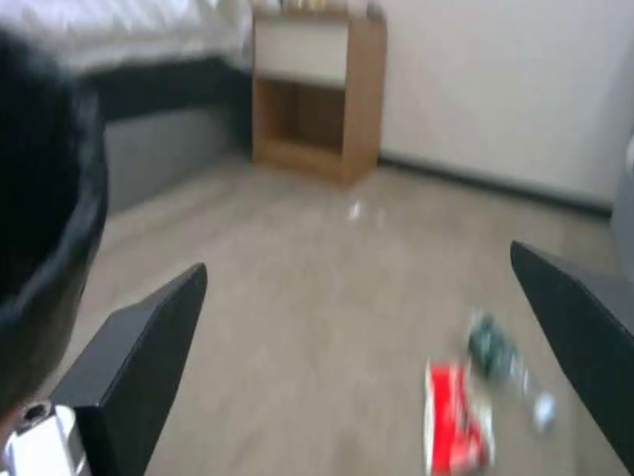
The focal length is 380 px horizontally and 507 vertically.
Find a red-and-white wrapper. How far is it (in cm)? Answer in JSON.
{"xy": [458, 425], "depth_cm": 53.1}
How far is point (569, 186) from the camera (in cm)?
128.5
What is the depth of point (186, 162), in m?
1.307
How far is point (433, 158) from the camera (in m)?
1.483
